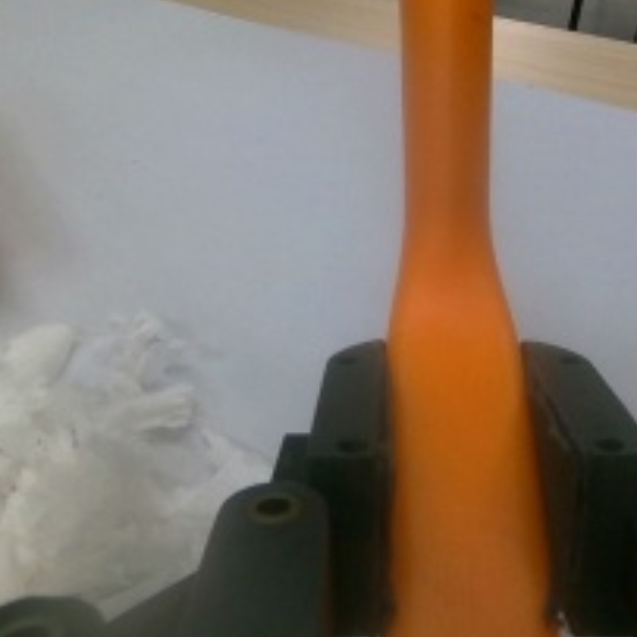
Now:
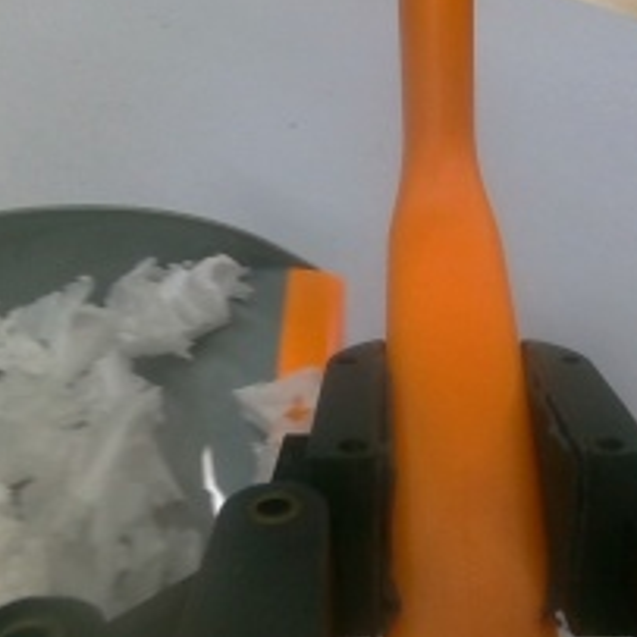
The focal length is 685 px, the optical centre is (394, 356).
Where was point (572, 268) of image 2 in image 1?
[325, 275]
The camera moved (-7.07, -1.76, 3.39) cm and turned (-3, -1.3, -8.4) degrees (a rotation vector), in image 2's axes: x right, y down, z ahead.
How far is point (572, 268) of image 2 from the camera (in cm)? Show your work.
Same point in image 1: (325, 275)
Lens distortion: small
With the camera's turn undone = (325, 275) rotated by (3, 1.3, 8.4) degrees = (355, 231)
Disparity in x = 355 - 572 = -217 px
Pixels from centre = 355 - 394 = -39 px
Depth = (focal length * move right - pixels from centre * move ahead) / disparity = (685 * (-7.07) - (-39) * 3.39) / (-217) = (-4842.95 - (-132.21)) / (-217) = -4710.74 / (-217) = 21.7 cm
